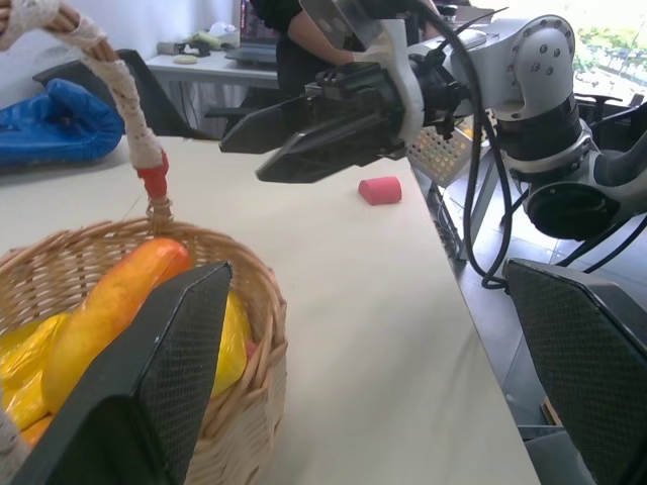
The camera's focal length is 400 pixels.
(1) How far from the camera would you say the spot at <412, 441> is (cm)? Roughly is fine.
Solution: 27
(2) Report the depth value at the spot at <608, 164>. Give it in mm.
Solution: 302
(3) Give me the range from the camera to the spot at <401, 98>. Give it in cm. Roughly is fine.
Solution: 22
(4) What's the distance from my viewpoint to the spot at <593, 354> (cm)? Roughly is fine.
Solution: 7
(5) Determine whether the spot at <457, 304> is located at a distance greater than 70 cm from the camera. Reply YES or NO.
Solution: NO.
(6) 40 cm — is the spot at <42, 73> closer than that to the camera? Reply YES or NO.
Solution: NO.
